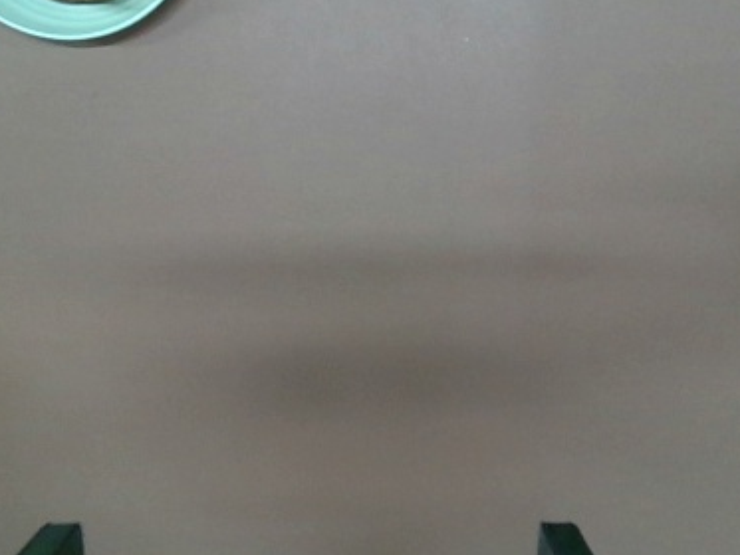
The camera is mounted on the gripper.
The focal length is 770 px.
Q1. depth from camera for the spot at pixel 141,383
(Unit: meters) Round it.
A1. About 0.61 meters.

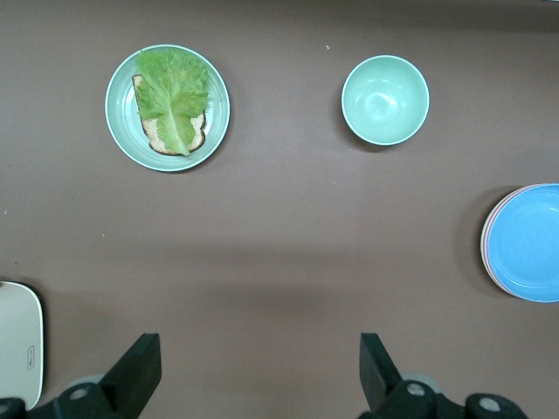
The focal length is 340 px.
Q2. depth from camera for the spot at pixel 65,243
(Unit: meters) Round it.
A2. About 0.58 meters.

